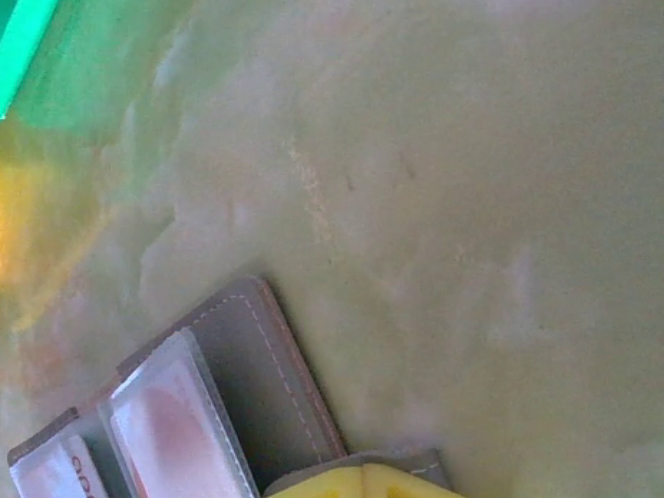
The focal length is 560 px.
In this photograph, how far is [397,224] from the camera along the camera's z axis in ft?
0.28

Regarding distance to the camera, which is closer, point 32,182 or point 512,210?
point 512,210

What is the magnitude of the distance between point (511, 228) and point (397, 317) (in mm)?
24

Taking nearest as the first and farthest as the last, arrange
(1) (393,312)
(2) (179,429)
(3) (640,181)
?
(3) (640,181), (1) (393,312), (2) (179,429)

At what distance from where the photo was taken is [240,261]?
0.11m

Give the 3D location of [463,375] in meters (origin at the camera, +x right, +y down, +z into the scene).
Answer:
(0.020, 0.019, 0.082)

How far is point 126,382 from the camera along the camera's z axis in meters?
0.13

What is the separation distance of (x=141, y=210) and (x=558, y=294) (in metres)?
0.10

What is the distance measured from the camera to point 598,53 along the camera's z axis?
6.4 centimetres

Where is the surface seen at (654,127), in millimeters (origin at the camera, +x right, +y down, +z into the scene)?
(36, -14, 61)

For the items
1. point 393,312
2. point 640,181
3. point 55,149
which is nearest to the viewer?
point 640,181

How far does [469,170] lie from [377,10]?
0.03 meters

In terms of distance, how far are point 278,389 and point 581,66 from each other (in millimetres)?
72

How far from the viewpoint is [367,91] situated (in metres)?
0.09

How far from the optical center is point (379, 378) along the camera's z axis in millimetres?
92

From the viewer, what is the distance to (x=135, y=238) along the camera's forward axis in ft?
0.45

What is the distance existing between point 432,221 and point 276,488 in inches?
2.23

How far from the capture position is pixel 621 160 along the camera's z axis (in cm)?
6.4

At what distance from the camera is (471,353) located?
8.0cm

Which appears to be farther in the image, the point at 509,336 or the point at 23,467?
the point at 23,467

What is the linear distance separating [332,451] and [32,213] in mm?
128

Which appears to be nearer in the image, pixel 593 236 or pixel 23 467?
pixel 593 236

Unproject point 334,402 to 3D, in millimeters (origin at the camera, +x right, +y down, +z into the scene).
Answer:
(1, 28, 100)
